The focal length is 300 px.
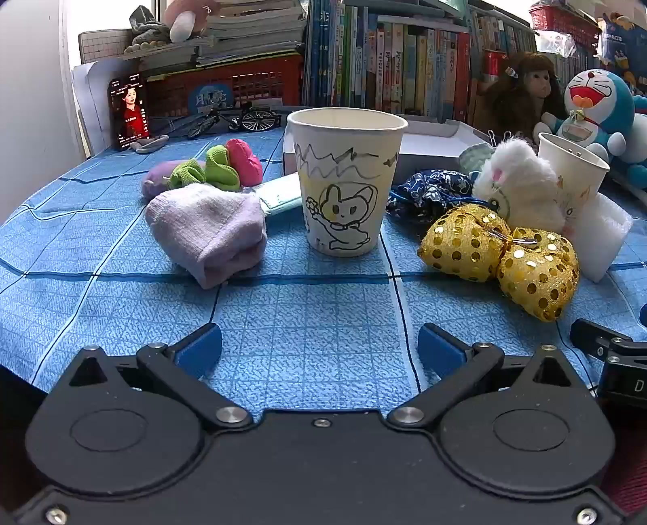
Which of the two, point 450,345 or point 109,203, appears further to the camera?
point 109,203

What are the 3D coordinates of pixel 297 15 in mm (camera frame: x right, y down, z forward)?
(-46, -455, 440)

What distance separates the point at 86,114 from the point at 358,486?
2.130 ft

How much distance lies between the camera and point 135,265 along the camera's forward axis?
0.196m

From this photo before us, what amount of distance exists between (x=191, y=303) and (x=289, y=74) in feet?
1.696

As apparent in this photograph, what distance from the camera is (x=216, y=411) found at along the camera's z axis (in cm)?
6.0

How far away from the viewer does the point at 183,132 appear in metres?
0.533

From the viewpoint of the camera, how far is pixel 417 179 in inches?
9.53

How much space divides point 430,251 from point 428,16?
60.6 centimetres

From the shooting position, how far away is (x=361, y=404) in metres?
0.123

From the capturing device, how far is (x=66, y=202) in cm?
29.3

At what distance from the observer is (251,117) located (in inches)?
20.53

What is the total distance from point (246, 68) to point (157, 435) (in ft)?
2.039

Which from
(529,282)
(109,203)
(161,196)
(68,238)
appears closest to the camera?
(529,282)

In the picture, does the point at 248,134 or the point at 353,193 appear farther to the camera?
the point at 248,134

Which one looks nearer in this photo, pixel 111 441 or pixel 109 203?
pixel 111 441

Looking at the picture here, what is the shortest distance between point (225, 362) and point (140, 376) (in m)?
0.063

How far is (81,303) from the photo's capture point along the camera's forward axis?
16.3 cm

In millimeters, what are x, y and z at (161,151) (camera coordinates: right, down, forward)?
(-259, -167, 420)

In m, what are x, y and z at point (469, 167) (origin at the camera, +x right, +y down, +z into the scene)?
(0.137, -0.080, 0.248)

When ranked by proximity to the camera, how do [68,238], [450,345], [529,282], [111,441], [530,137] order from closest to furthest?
[111,441] → [450,345] → [529,282] → [68,238] → [530,137]

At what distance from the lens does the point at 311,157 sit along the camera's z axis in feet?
0.560

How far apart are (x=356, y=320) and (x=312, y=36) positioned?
573mm
